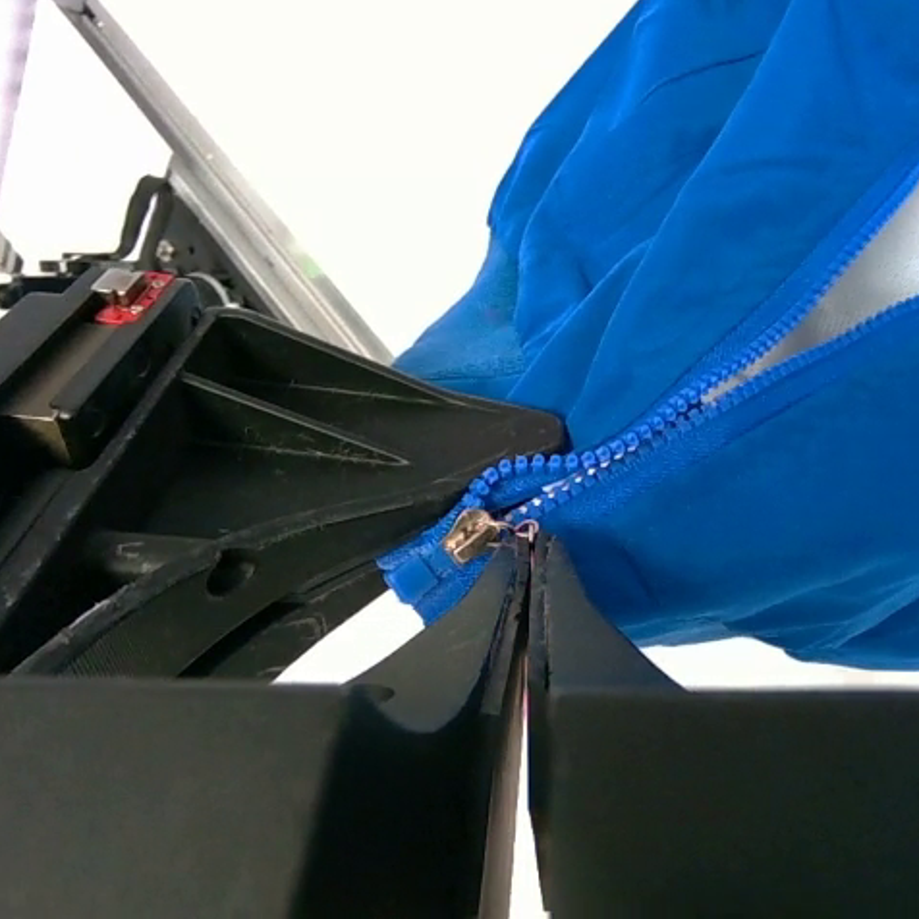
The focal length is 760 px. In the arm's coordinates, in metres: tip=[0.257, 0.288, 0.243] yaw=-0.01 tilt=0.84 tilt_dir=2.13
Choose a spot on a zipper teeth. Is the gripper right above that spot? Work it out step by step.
Zipper teeth: at (572, 473)
Going straight down, the gripper lands at: (816, 416)
Offset right in the picture ≈ 0.002 m
Offset up in the picture ≈ 0.014 m (measured in the arm's xy plane; from this camera angle, the point appears below the landing spot)
Picture right, in the arm's axes = (cos(yaw), sin(yaw)) = (cos(-0.01), sin(-0.01)) = (1.000, -0.010)
Picture up, in the arm's axes = (-sin(yaw), cos(yaw)) = (0.010, 1.000)
Move = offset right × picture right + offset up × picture up = 0.002 × (1.000, -0.010) + 0.014 × (0.010, 1.000) = (0.002, 0.014) m
New position = tip + move = (0.257, 0.288) + (0.002, 0.014) = (0.259, 0.302) m
Distance to move = √(0.002² + 0.014²) = 0.014 m
Lined up (within 0.02 m)? 0.014 < 0.02, so yes
